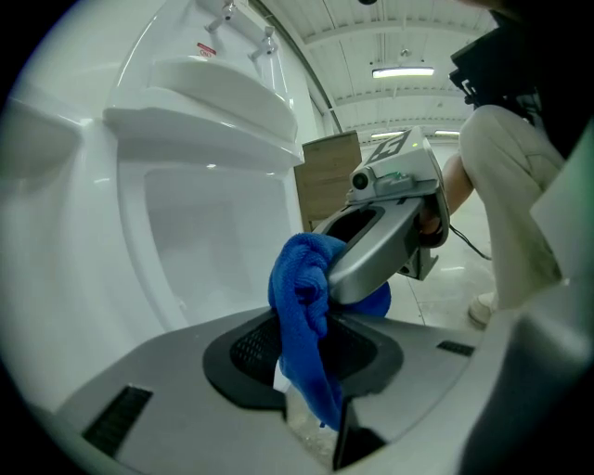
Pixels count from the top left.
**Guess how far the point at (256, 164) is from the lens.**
About 204mm.

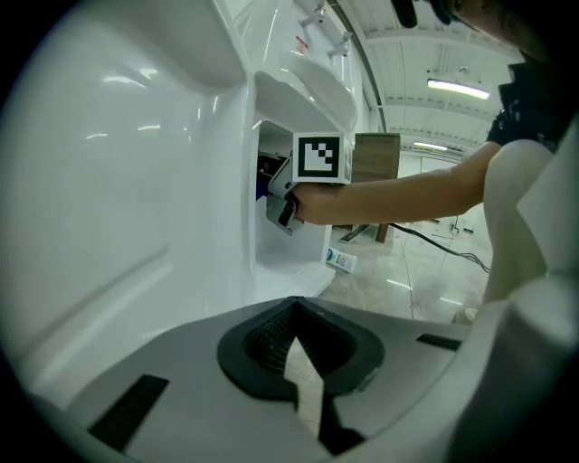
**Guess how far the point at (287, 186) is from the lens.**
About 185mm.

